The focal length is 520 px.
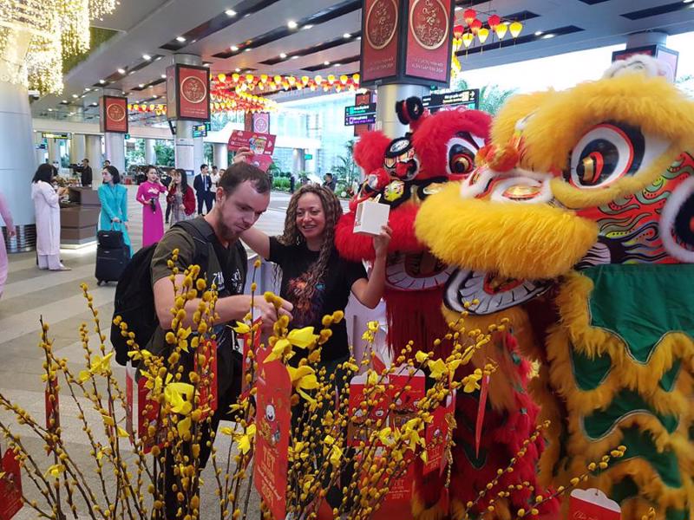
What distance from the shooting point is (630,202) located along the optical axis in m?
1.23

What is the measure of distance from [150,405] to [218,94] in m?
19.7

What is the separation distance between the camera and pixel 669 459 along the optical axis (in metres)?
1.21

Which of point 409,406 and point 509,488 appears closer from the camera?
point 509,488

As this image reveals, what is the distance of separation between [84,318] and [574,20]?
861cm

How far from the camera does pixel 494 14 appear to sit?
8.71m

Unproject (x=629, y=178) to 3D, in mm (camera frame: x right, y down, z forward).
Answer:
(648, -186, 1198)

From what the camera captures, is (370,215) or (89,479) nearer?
(370,215)

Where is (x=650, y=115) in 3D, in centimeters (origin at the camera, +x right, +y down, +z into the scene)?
(68, -32, 117)

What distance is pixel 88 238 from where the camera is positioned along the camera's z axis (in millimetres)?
8852

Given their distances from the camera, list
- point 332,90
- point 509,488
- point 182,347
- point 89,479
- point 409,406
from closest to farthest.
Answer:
point 182,347, point 509,488, point 409,406, point 89,479, point 332,90

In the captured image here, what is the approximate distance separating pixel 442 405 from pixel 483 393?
176 mm

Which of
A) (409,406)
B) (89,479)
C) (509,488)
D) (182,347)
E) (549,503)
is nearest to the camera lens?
(182,347)

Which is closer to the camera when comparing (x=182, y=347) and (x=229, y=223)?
(x=182, y=347)

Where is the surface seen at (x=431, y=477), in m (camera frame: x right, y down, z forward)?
(0.30, 0.77, 1.86)

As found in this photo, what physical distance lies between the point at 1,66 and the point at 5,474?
327 inches

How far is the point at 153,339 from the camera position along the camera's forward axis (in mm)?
1667

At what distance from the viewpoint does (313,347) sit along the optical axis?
0.67 m

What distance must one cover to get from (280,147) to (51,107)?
14.3 metres

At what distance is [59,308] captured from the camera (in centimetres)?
514

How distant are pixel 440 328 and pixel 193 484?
1327mm

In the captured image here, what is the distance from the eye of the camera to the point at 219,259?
1772 millimetres

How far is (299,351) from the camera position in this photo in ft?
5.97
